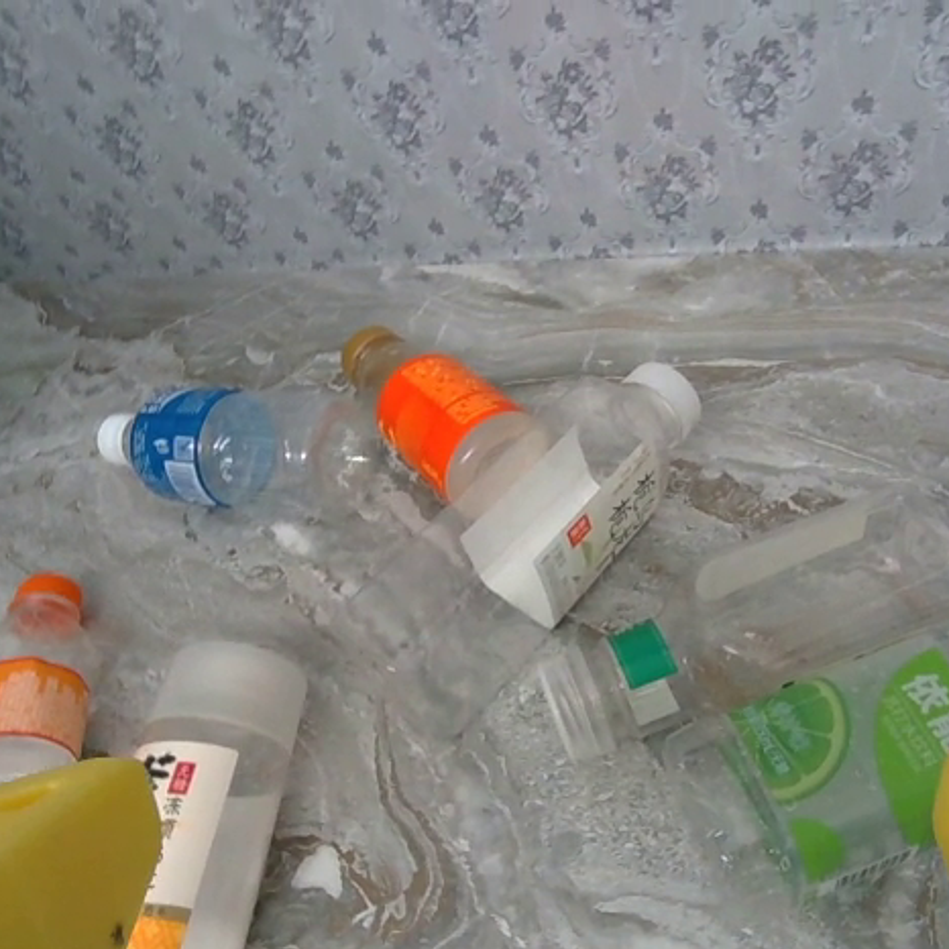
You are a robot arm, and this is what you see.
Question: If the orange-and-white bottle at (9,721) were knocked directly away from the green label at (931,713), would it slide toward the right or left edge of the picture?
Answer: Left.

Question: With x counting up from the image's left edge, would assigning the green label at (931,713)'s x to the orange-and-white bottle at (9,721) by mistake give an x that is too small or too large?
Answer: Too large.

